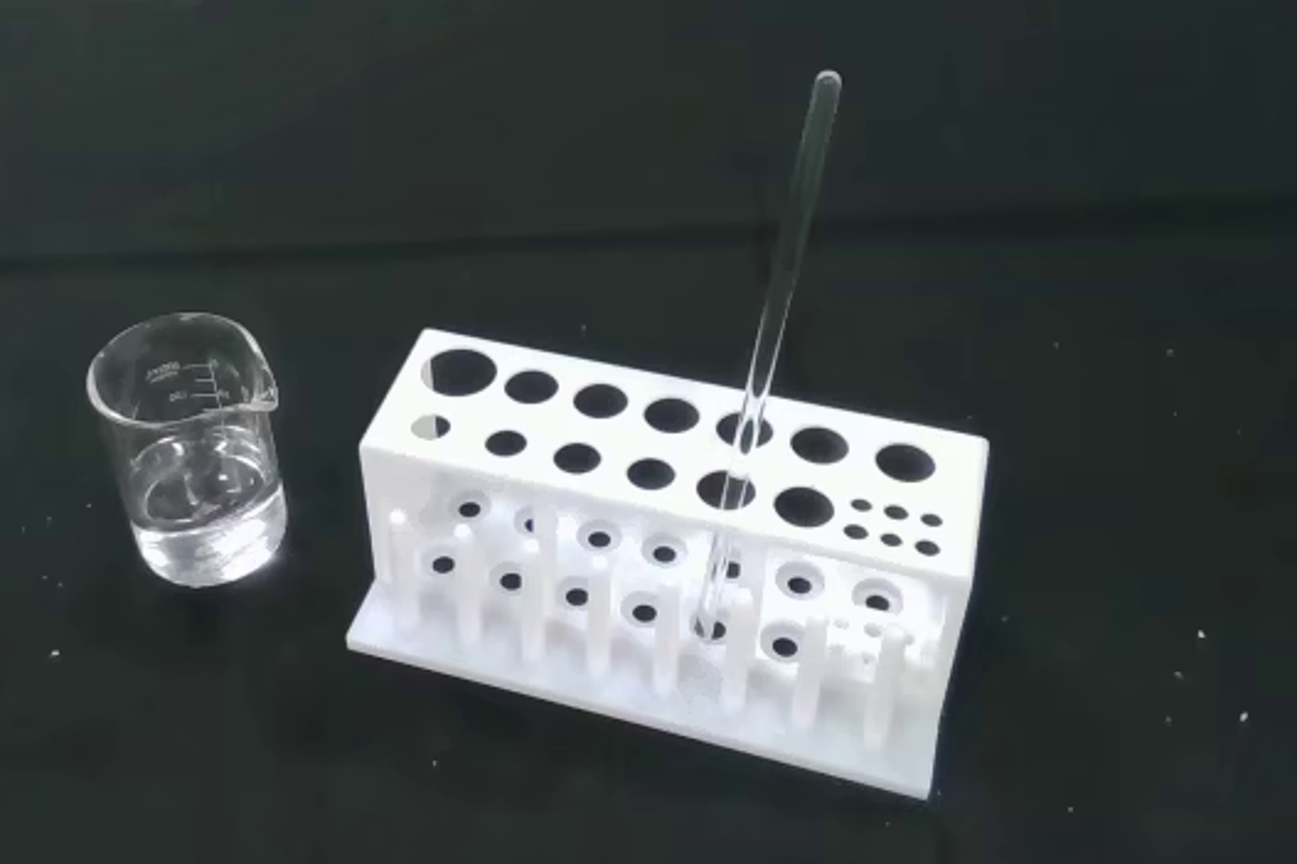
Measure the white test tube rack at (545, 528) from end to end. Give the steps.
True size: about 22.5 cm
Opposite edges: (368, 498), (962, 620)
Size in pixels = sqrt((962 - 368)^2 + (620 - 498)^2) = 606 px
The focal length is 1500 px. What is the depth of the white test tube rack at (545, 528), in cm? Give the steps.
Depth = focal length * true size / size in pixels = 1500 * 22.5 / 606 = 55.7 cm
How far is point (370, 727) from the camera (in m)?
0.578
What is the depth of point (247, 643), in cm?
60.9
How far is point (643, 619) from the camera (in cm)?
61.4
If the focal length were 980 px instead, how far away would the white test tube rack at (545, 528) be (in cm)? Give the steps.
Depth = focal length * true size / size in pixels = 980 * 22.5 / 606 = 36.4 cm
